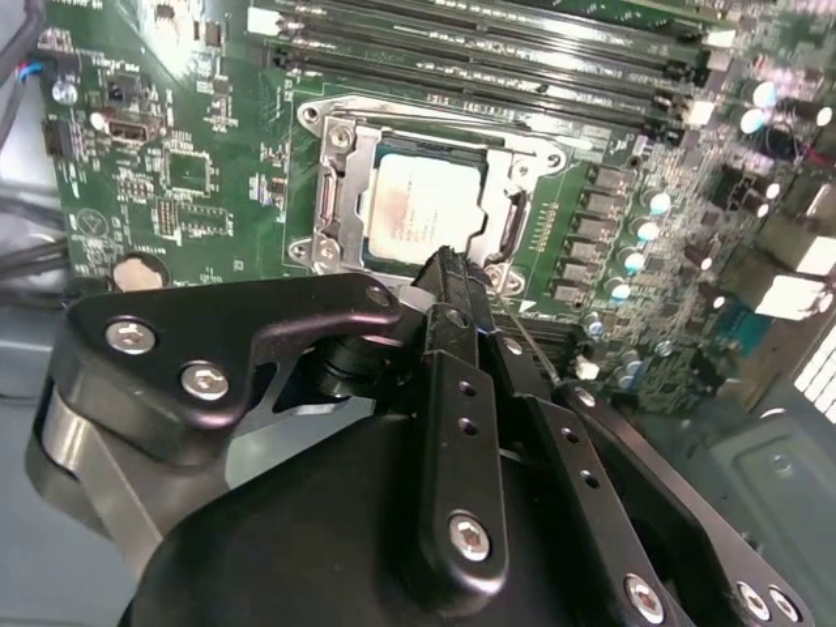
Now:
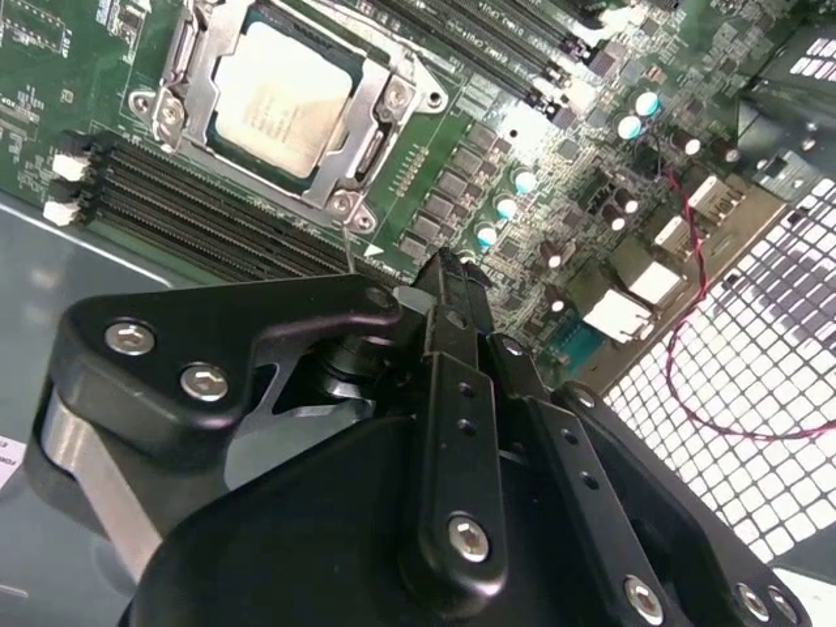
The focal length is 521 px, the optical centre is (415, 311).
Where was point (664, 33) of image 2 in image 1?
[762, 23]
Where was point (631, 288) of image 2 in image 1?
[798, 267]
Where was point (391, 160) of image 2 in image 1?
[528, 225]
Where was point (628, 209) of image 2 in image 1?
[771, 194]
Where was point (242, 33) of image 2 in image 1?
[375, 167]
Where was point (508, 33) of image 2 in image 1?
[608, 80]
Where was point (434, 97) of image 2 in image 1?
[552, 158]
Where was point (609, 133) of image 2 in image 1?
[729, 131]
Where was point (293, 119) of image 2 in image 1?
[435, 221]
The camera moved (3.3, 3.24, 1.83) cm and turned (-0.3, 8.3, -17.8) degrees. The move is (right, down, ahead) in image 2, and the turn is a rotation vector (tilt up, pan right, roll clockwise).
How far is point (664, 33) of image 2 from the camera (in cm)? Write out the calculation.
Match in image 1: (762, 23)
Lens distortion: small
Without the rotation = (762, 23) rotated by (0.3, -8.3, 17.8) degrees = (727, 144)
Shift in y = 144 − 33 = 111 px
Pixels from centre = 144 − 311 = -167 px
Depth = (focal length × move down − pixels from centre × move ahead) ÷ shift = (521 × 3.24 − (-167) × 1.83) ÷ 111 = (1688.04 − (-305.61)) ÷ 111 = 1993.65 ÷ 111 = 18.0 cm
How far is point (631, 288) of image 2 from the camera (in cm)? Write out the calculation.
Match in image 1: (798, 267)
Lens distortion: small
Without the rotation = (798, 267) rotated by (0.3, -8.3, 17.8) degrees = (689, 366)
Shift in y = 366 − 288 = 78 px
Pixels from centre = 366 − 311 = 55 px
Depth = (focal length × move down − pixels from centre × move ahead) ÷ shift = (521 × 3.24 − 55 × 1.83) ÷ 78 = (1688.04 − 100.65) ÷ 78 = 1587.39 ÷ 78 = 20.4 cm
